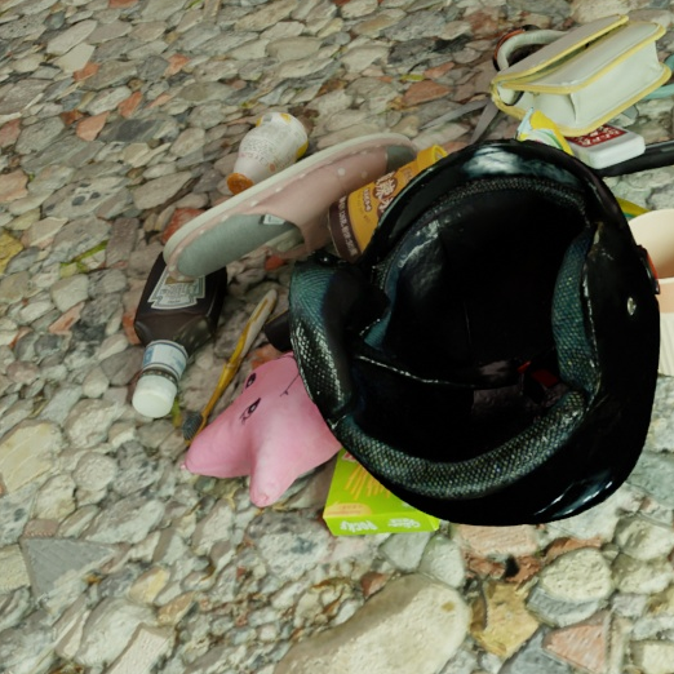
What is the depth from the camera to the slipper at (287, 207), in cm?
113.8
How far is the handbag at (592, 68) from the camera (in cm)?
119.3
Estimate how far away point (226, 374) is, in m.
1.07
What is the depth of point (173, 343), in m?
1.10
